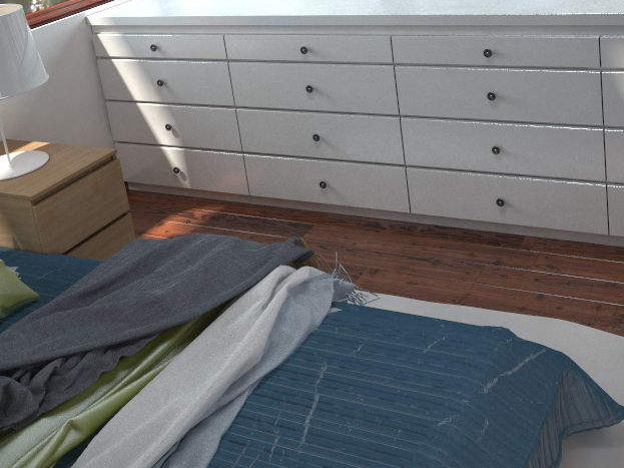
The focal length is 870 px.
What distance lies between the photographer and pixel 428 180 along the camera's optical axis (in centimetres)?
344

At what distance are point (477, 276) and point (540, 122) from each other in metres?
0.59

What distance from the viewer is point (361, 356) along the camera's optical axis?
2.33 m

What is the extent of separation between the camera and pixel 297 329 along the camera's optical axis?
240cm

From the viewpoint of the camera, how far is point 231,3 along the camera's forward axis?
379cm

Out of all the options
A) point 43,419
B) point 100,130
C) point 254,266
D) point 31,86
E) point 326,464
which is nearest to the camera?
point 326,464

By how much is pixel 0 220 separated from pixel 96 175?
359 millimetres

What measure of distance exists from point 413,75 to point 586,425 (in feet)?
4.77

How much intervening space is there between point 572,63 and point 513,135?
36cm

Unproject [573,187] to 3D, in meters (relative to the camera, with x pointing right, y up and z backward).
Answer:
(0.94, 0.16, -3.15)

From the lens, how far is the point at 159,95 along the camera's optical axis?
394 cm

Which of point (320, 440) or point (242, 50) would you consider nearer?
point (320, 440)

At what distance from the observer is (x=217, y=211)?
3.97 meters

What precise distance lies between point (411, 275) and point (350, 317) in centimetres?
80

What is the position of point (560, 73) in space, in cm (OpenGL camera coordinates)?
(87, 55, -297)

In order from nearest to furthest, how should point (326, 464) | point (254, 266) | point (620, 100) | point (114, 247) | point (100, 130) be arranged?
point (326, 464)
point (254, 266)
point (620, 100)
point (114, 247)
point (100, 130)

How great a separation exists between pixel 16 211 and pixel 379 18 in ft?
4.82

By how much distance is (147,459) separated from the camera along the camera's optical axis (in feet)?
6.46

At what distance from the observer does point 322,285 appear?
8.47ft

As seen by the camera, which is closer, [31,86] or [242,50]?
[31,86]

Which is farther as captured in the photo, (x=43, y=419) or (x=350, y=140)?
(x=350, y=140)

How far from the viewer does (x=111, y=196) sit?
3367 mm

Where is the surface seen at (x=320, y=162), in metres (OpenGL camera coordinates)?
(0.03, 0.29, -3.67)
